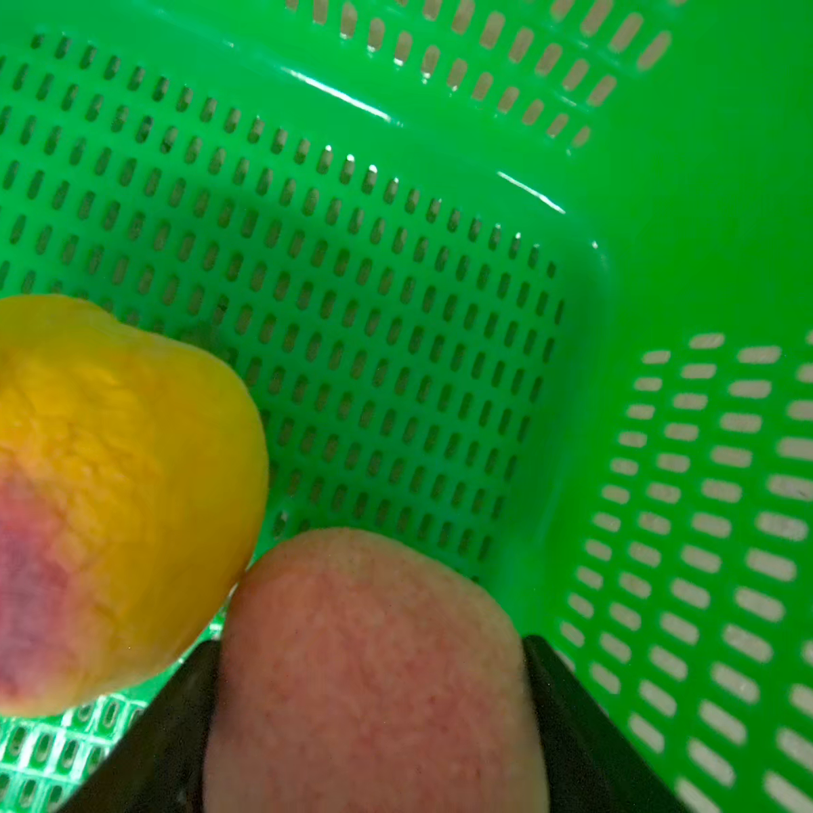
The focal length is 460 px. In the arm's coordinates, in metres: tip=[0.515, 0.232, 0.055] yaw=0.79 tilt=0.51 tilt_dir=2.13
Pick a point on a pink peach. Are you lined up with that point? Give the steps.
Pink peach: pixel (375, 670)
Spot straight below the gripper: (371, 665)
Offset right in the picture ≈ -0.003 m
Offset up in the picture ≈ 0.014 m
Picture right, in the arm's axes = (cos(yaw), sin(yaw)) = (cos(0.79), sin(0.79)) = (0.704, 0.710)
Picture up, in the arm's axes = (-sin(yaw), cos(yaw)) = (-0.710, 0.704)
Move = offset right × picture right + offset up × picture up = -0.003 × (0.704, 0.710) + 0.014 × (-0.710, 0.704) = (-0.012, 0.008) m
Goal = tip + move = (0.515, 0.232) + (-0.012, 0.008) = (0.503, 0.240) m
Length of the move = √((-0.012)² + 0.008²) = 0.014 m
Lined up (within 0.02 m)? 0.014 < 0.02, so yes
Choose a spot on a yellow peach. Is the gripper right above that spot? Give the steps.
Yellow peach: pixel (22, 494)
Spot straight below the gripper: (371, 665)
Offset right in the picture ≈ -0.051 m
Offset up in the picture ≈ 0.038 m
Picture right, in the arm's axes = (cos(yaw), sin(yaw)) = (cos(0.79), sin(0.79)) = (0.704, 0.710)
Picture up, in the arm's axes = (-sin(yaw), cos(yaw)) = (-0.710, 0.704)
Move = offset right × picture right + offset up × picture up = -0.051 × (0.704, 0.710) + 0.038 × (-0.710, 0.704) = (-0.063, -0.009) m
Goal = tip + move = (0.515, 0.232) + (-0.063, -0.009) = (0.452, 0.223) m
Length of the move = √((-0.063)² + (-0.009)²) = 0.064 m
Lined up (within 0.02 m)? 0.064 ≥ 0.02, so no
